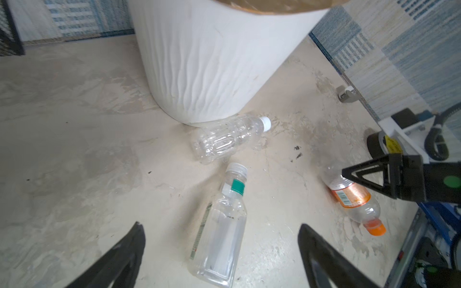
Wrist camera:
Horizontally, the orange label falls on this side of the gripper in the photo: right
Horizontal move in the image needed to bring the orange label to the white ribbed bin near column 213, row 50: left.
Pushing the orange label to the white ribbed bin near column 213, row 50 moves it, in depth from the camera, closer
The orange label is the target; the vertical direction the white ribbed bin near column 213, row 50 needs to travel in the image is down.
